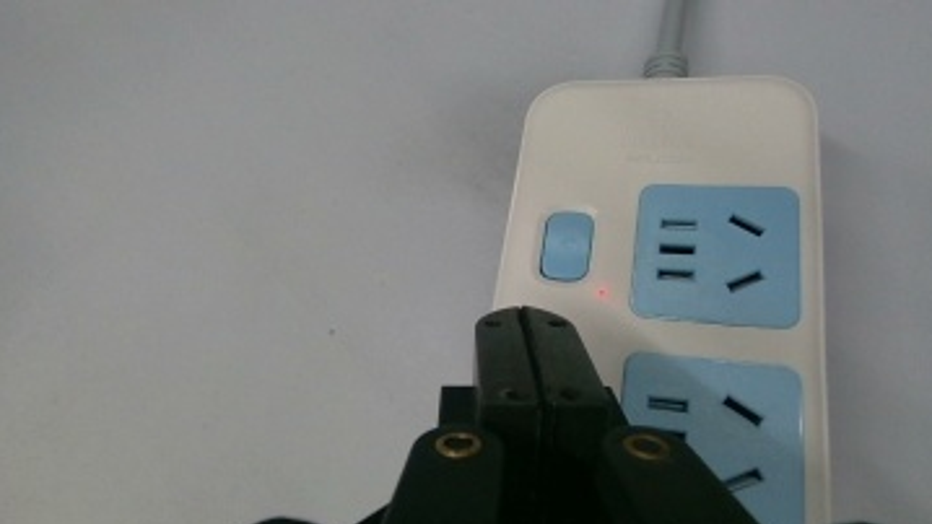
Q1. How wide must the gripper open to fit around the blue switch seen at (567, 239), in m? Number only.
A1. 0.012

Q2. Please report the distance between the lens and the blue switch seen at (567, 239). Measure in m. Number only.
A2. 0.135

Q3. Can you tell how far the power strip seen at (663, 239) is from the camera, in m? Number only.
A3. 0.129

